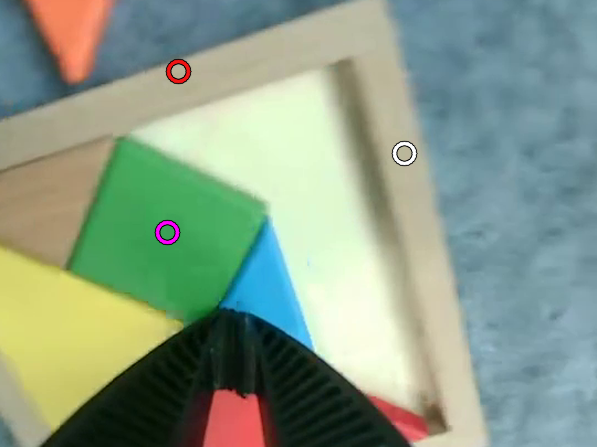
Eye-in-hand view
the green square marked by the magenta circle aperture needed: 0.035 m
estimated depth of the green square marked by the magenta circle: 0.109 m
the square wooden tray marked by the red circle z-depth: 0.098 m
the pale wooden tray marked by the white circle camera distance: 0.106 m
